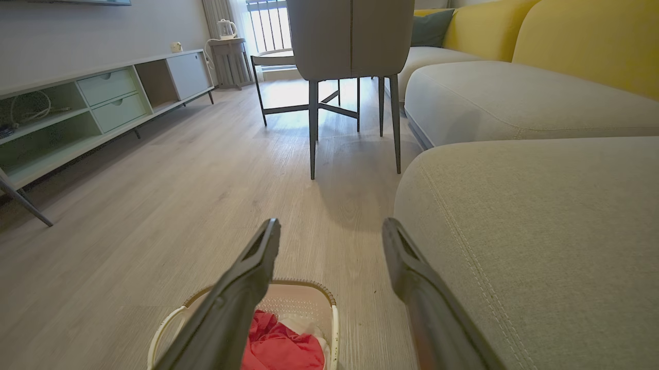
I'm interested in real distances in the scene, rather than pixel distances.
- pixel column 598, row 182 ↔ pixel column 176, row 67 distance: 245.8 centimetres.
- estimated depth of pixel column 236, row 52: 272.0 centimetres.
- lens-to-pixel column 164, row 66 distance: 188.8 centimetres.
- excess range of pixel column 598, row 182 relative to pixel column 487, row 304: 6.1 centimetres.
